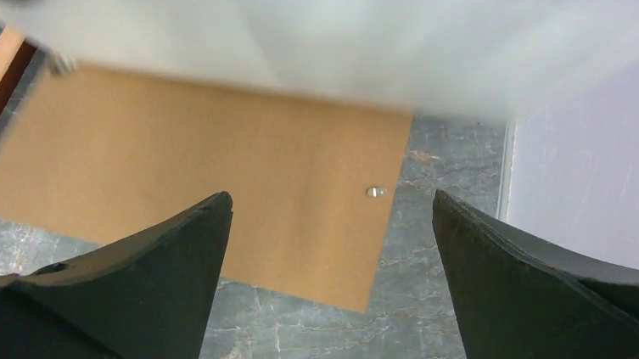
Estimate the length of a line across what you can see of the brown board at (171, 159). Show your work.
Real span ≈ 32.0 cm
Edges: (14, 120), (389, 214)
Apparent span = √((389 − 14)² + (214 − 120)²) = 387 px
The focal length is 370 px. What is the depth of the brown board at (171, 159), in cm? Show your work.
Depth = focal length × real span / apparent span = 370 × 32.0 / 387 = 30.6 cm
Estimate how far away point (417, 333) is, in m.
0.35
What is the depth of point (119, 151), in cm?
29.3
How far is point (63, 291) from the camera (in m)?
0.06
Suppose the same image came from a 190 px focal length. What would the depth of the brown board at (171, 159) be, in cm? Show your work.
Depth = focal length × real span / apparent span = 190 × 32.0 / 387 = 15.7 cm
